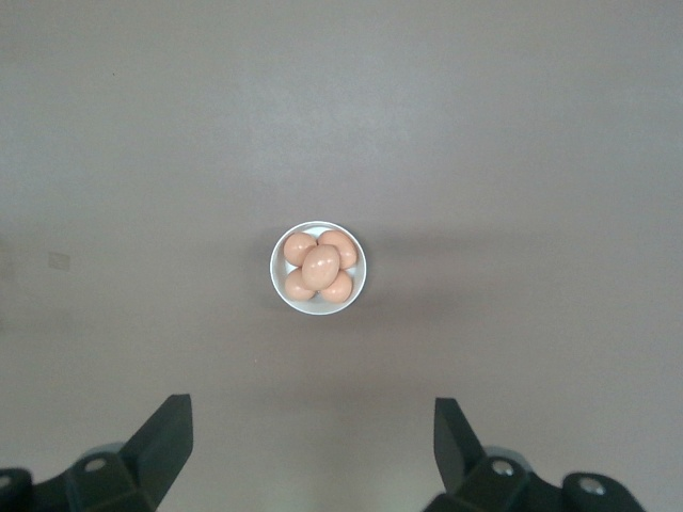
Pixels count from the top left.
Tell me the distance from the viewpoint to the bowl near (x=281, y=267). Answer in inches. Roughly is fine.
It's roughly 21 in from the lens.
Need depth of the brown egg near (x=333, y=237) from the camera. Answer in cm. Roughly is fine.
Its depth is about 51 cm.
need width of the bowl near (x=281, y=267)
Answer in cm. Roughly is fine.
Around 12 cm, I'd say.
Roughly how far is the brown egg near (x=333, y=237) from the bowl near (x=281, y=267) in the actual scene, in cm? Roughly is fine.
Somewhere around 8 cm.
